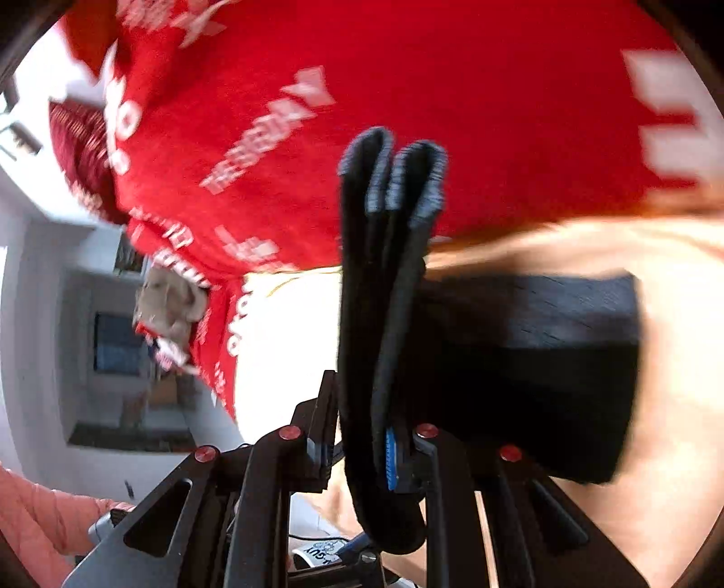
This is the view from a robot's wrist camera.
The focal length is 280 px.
In this photo, of the spot at pixel 589,266 and the spot at pixel 503,240, the more distant one is the spot at pixel 503,240.
Of the spot at pixel 454,89 and the spot at pixel 492,154, nearest the camera position is the spot at pixel 454,89.
The direct distance between the spot at pixel 589,266 and the spot at pixel 320,360 works out to 41.7 cm.
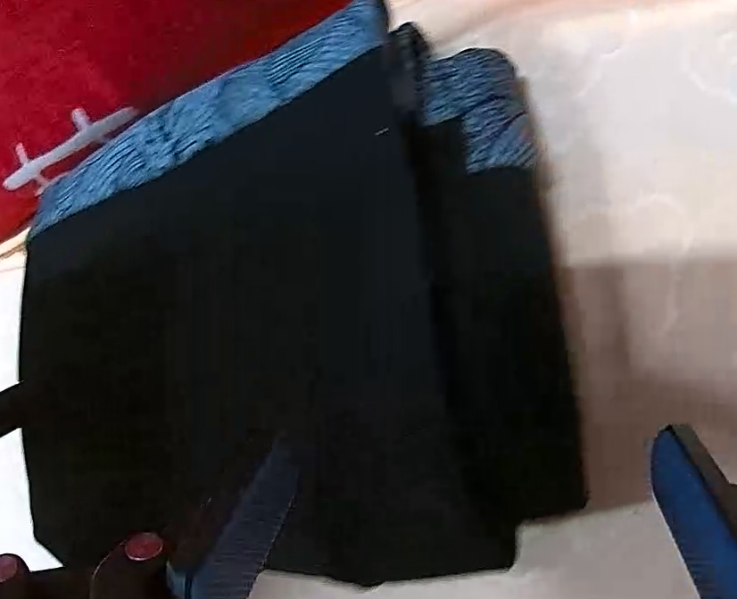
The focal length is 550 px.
In this photo, of the spot at pixel 111,403 and the spot at pixel 720,436, the more distant one is the spot at pixel 111,403.
Of the spot at pixel 470,34 and the spot at pixel 93,140, nearest the camera position is the spot at pixel 470,34.
The direct distance between the spot at pixel 111,403 and the spot at pixel 605,107 works out to 24.5 cm.
